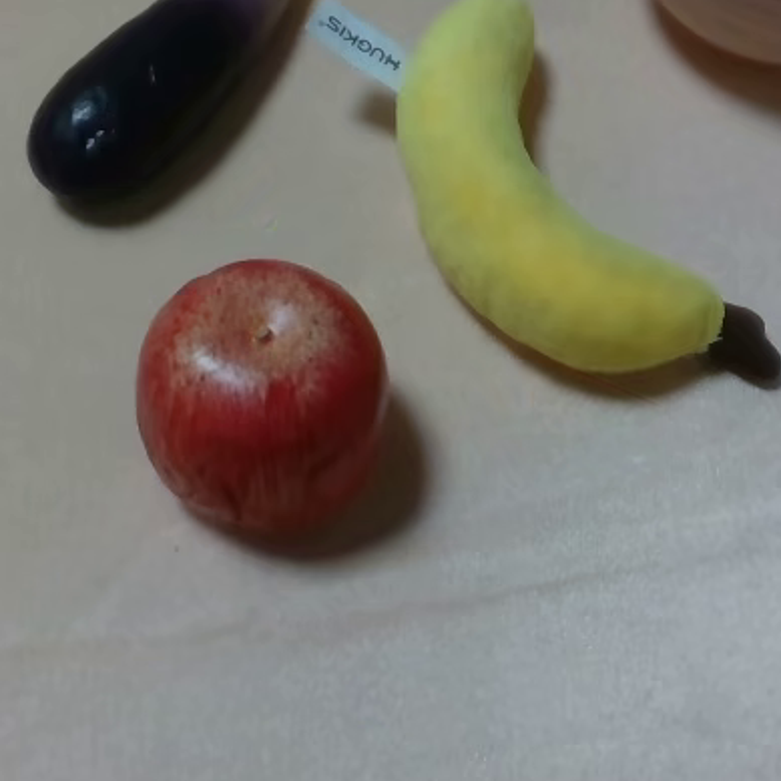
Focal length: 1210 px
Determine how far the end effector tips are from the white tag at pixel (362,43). Roughly 34.6 cm.
